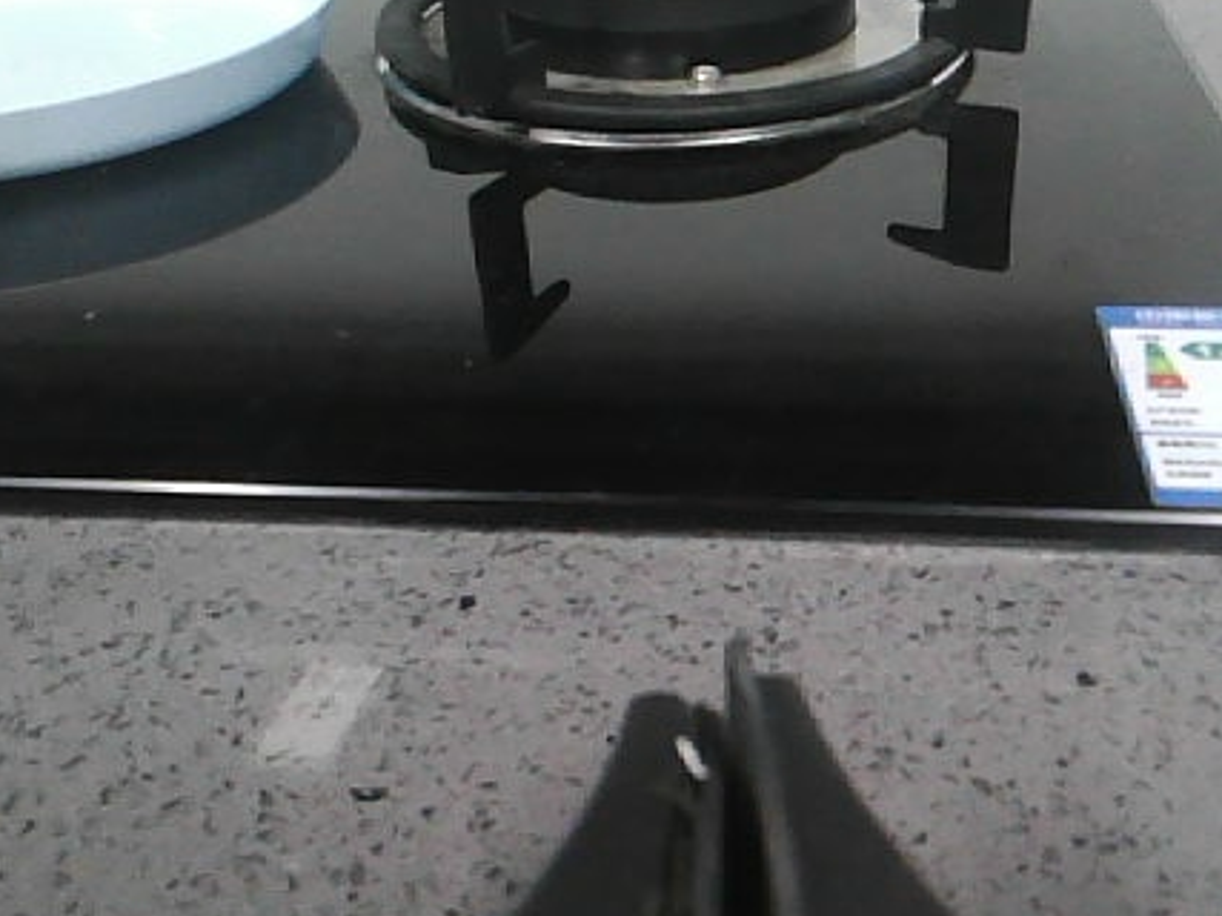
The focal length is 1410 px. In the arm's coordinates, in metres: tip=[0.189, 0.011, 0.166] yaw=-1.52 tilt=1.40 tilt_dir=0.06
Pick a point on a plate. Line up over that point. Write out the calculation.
Plate: pixel (24, 55)
Where the gripper would land: below the picture
Offset right in the picture: about -0.209 m
Offset up in the picture: about 0.342 m
Picture right, in the arm's axes = (cos(yaw), sin(yaw)) = (cos(-1.52), sin(-1.52)) = (0.051, -0.999)
Picture up, in the arm's axes = (-sin(yaw), cos(yaw)) = (0.999, 0.051)
Move = offset right * picture right + offset up * picture up = -0.209 * (0.051, -0.999) + 0.342 * (0.999, 0.051) = (0.331, 0.226) m
Goal = tip + move = (0.189, 0.011) + (0.331, 0.226) = (0.520, 0.237) m
Distance to move = sqrt(0.331^2 + 0.226^2) = 0.401 m
Lined up before the move (within 0.02 m)? 0.401 >= 0.02, so no
